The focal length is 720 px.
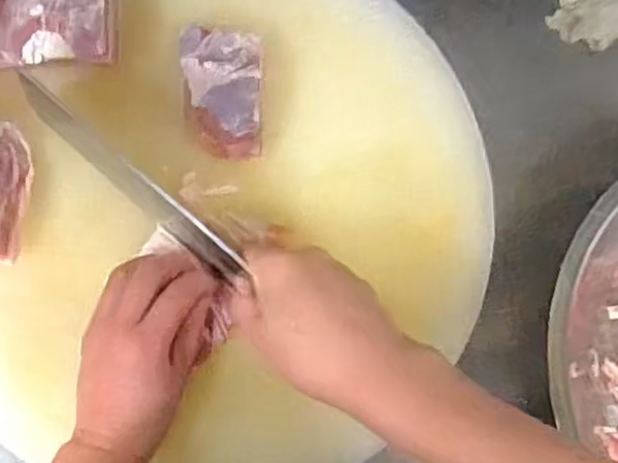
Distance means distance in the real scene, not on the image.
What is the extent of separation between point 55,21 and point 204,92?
0.397ft

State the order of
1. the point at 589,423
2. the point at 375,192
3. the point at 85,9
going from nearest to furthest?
the point at 85,9
the point at 375,192
the point at 589,423

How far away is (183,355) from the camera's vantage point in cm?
49.1

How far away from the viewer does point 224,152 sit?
0.562 metres

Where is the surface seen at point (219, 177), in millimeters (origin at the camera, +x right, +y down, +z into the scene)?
(-70, -42, 559)

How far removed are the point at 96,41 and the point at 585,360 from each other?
1.570ft

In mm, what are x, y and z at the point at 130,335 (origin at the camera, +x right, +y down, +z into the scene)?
(-117, 68, 462)

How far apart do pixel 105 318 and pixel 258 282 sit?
112 millimetres

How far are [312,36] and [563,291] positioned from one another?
0.272 meters

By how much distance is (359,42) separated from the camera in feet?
1.948

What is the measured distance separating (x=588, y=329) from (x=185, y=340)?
35.7cm

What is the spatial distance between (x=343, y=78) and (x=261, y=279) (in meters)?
0.213

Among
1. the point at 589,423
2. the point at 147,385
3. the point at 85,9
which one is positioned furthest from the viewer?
the point at 589,423

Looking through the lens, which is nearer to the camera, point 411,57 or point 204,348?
point 204,348

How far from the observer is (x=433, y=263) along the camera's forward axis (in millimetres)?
562

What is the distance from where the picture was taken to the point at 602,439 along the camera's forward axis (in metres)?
0.646

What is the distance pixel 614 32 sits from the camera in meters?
0.700

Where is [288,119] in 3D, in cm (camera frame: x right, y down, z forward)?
(-1.8, -8.9, 58.2)

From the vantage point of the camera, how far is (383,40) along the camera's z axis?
599 mm

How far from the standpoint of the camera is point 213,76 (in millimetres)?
549

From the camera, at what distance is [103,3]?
515 millimetres

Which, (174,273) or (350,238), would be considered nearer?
(174,273)

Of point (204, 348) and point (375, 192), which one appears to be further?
point (375, 192)
